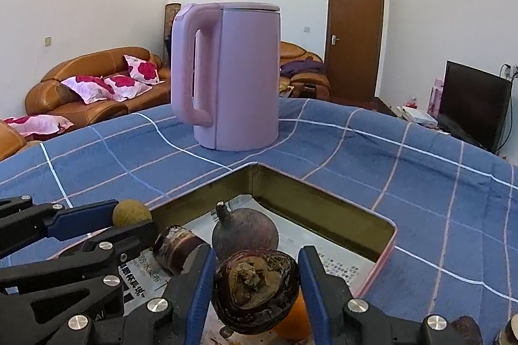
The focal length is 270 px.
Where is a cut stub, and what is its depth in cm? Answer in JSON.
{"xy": [176, 250], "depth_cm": 17.4}
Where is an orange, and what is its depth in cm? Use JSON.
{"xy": [296, 321], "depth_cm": 13.8}
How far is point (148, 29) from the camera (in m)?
3.345
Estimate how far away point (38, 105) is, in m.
1.640
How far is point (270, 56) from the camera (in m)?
0.349
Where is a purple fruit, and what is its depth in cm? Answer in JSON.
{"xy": [247, 232], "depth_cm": 17.9}
